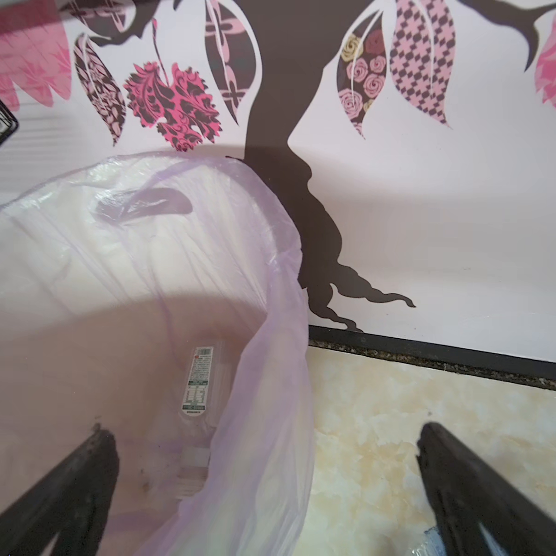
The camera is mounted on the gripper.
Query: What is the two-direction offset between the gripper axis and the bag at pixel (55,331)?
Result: 18.9 cm to the left, 9.1 cm down
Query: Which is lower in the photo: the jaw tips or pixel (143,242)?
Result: the jaw tips
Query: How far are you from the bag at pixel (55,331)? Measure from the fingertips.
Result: about 27.0 cm
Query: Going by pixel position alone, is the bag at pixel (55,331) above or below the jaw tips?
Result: above
